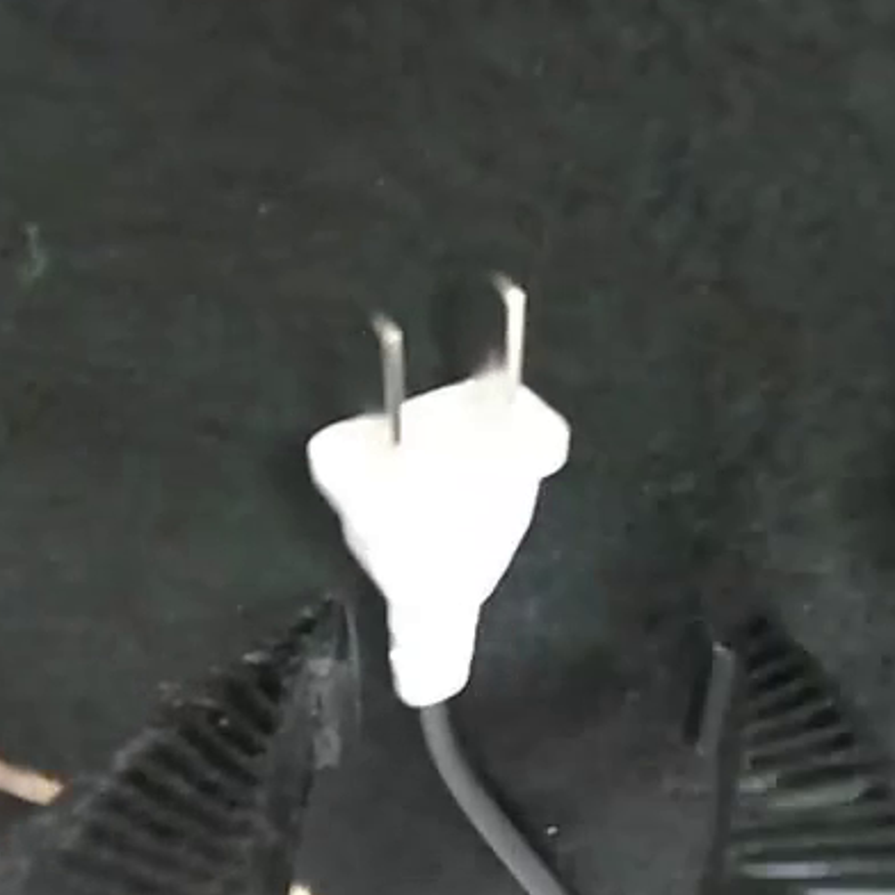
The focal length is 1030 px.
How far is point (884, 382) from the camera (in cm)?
10.6
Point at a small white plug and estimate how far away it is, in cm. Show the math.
Location: (430, 480)
Edges: (343, 532), (564, 458)
Span in the image = √((564 - 343)² + (532 - 458)²) = 233 px
Physical span ≈ 2.5 cm
Distance from the camera = focal length · physical span / span in the image = 1030 · 2.5 / 233 = 11.1 cm
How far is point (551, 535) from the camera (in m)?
0.12
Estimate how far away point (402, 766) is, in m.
0.14
